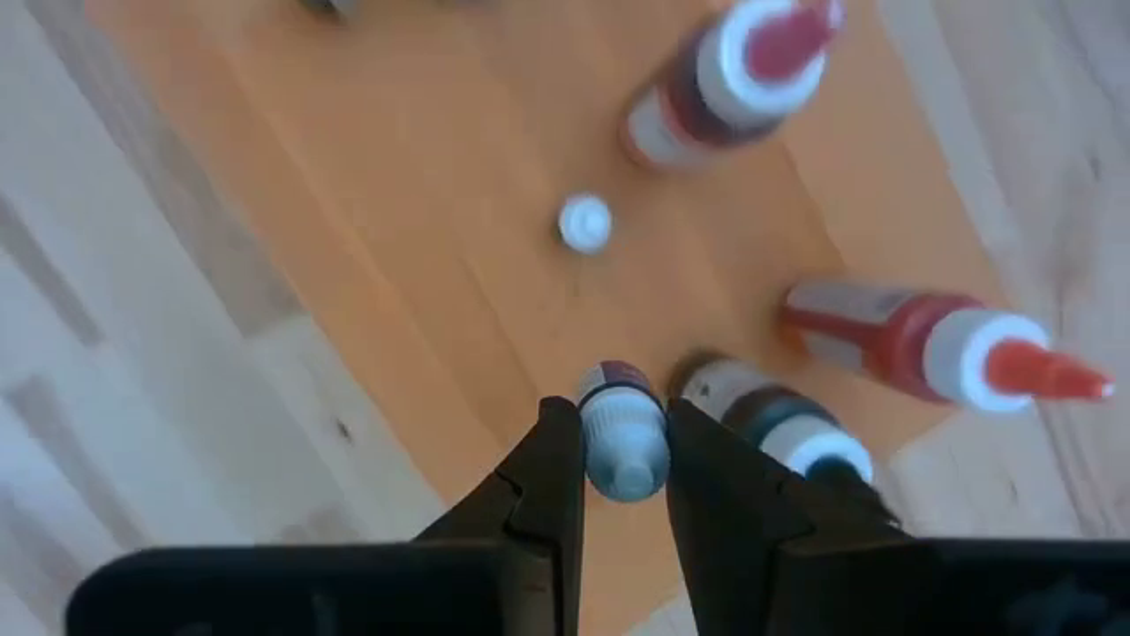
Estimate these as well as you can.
In the camera's image, would moving the small bottle @ (x=959, y=352) straight to the left head it toward the white cap @ (x=587, y=218)?
=> yes
If the white cap @ (x=587, y=218) is tapped gently on its left side as the camera sees it, so it shifts a bit, are the small bottle @ (x=959, y=352) and the white cap @ (x=587, y=218) closer together or further apart afterwards?
=> closer together
